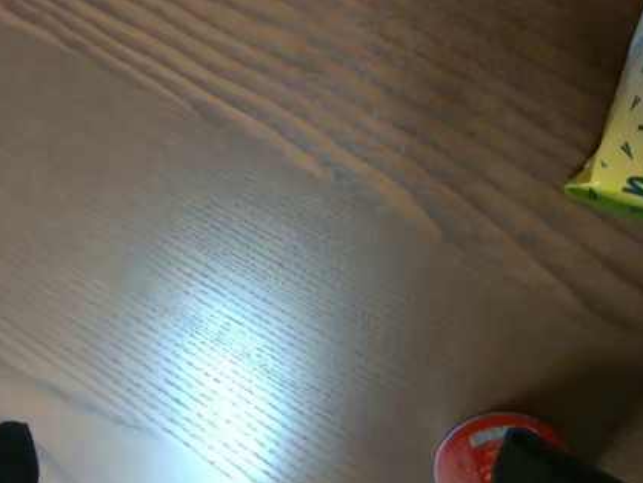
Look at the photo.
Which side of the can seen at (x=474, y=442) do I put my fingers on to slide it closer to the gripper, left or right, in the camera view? Right
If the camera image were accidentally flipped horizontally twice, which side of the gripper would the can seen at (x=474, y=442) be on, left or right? Right
